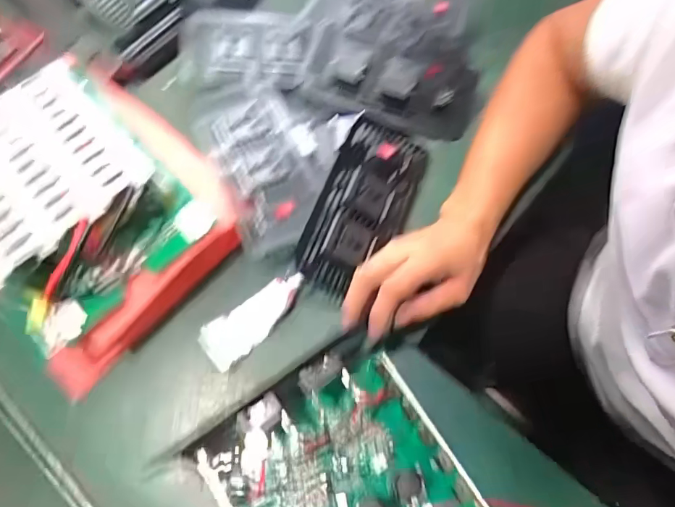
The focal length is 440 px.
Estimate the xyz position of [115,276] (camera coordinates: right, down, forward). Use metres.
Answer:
(-0.191, 0.020, 0.382)

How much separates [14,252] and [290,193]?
9.05 inches

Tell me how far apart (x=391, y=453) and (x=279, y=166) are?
28.7 cm

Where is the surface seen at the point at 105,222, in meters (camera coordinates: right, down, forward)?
(-0.191, -0.025, 0.366)

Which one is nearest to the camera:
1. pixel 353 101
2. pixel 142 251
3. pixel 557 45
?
pixel 142 251

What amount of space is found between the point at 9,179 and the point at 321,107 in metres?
0.302

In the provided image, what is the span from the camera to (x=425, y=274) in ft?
1.177

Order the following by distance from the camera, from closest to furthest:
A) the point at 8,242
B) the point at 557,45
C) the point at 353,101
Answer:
the point at 8,242 < the point at 557,45 < the point at 353,101

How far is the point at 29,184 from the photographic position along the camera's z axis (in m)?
0.360

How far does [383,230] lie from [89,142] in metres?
0.274

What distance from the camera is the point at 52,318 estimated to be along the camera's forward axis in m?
0.371

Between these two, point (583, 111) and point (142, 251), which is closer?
point (142, 251)

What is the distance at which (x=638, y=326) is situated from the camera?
0.324 m

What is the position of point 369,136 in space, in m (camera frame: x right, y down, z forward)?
(0.033, -0.122, 0.464)

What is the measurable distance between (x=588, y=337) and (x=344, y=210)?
0.289m

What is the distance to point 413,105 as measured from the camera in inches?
19.05

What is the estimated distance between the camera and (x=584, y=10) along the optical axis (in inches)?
16.40

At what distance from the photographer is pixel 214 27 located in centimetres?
50.0

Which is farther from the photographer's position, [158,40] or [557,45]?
[158,40]

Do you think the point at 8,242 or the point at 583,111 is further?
the point at 583,111

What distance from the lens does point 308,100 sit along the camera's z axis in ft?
1.635

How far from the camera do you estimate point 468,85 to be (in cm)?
49.9

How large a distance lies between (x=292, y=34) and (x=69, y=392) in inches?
17.17
